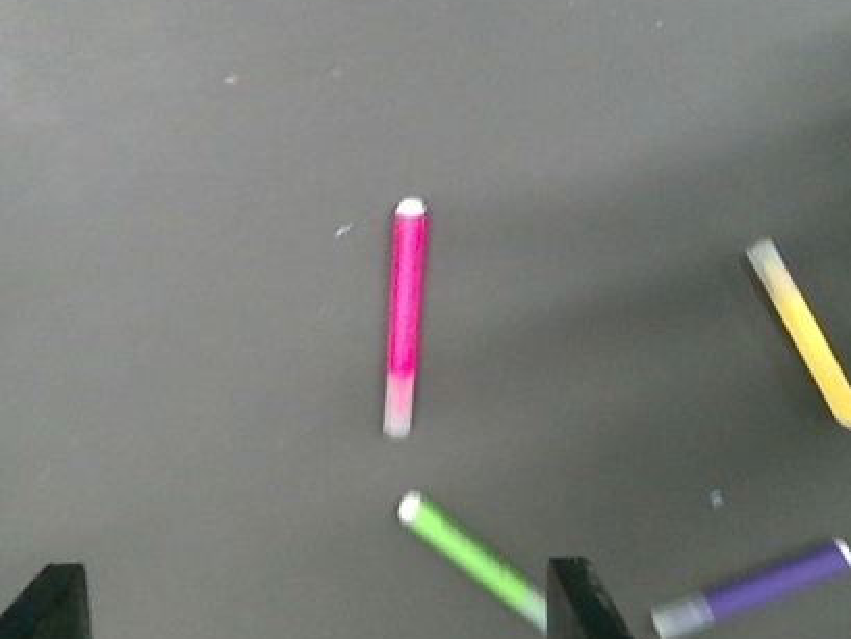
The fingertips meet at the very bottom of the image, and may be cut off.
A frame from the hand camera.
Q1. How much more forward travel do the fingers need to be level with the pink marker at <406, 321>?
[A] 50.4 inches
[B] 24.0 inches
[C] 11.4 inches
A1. [C]

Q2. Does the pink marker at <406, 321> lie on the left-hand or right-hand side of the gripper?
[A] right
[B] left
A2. [A]

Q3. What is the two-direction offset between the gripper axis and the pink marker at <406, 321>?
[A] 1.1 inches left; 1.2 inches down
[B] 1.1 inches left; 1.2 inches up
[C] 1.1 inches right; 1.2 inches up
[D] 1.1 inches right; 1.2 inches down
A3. [C]

